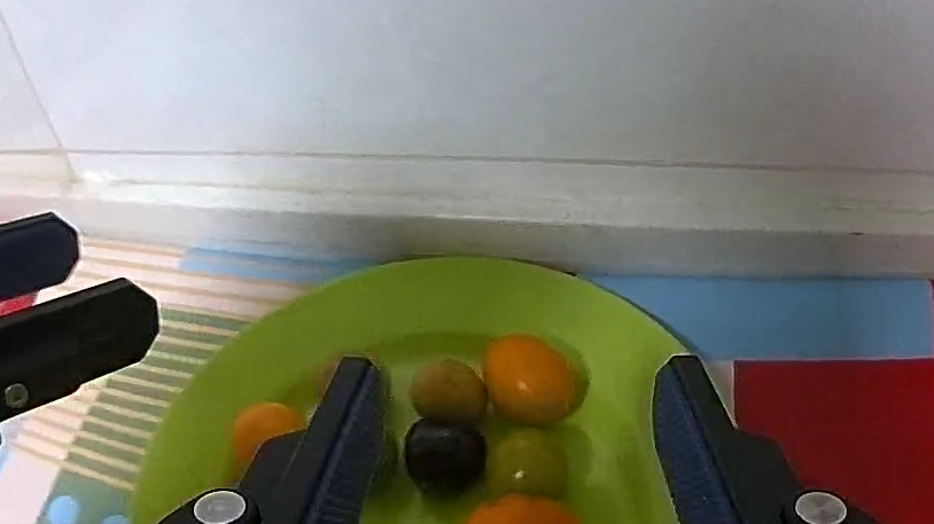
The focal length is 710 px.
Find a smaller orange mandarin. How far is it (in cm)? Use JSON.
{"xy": [532, 378], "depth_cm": 23.8}
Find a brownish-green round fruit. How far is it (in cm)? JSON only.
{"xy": [449, 388], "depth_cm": 24.4}
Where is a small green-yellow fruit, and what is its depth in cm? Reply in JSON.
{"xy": [529, 462], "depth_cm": 21.9}
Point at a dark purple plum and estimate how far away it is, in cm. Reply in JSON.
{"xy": [445, 453], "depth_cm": 22.4}
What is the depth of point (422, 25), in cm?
24.8
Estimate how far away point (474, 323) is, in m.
0.28
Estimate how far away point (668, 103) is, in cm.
25.5
